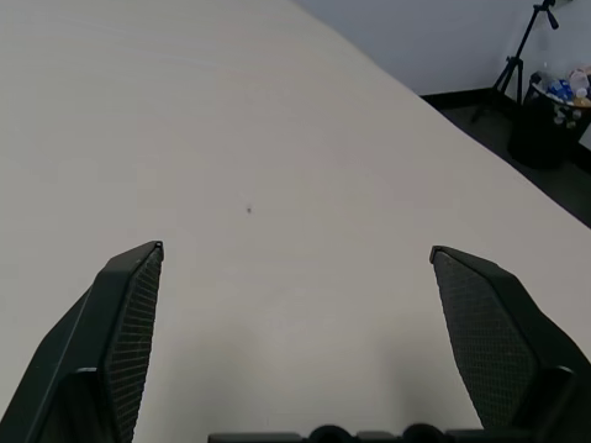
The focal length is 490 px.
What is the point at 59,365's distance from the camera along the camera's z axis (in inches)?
3.27

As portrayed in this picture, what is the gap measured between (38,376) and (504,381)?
0.086 metres

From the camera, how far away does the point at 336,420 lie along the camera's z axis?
186mm

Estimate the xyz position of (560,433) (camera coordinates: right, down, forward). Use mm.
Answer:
(47, 37, 85)

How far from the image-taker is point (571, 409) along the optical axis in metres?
0.082

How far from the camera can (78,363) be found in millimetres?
84

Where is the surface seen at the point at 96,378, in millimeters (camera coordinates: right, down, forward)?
(-35, 28, 84)

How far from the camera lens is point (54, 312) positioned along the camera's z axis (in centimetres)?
20.2

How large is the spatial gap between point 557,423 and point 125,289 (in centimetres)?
8.7

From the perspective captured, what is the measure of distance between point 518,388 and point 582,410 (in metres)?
0.012

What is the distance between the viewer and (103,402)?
0.284 feet

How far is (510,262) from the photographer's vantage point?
10.55 inches

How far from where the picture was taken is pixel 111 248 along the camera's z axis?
9.06 inches

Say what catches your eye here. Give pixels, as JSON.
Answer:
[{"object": "bin", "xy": [553, 112]}]
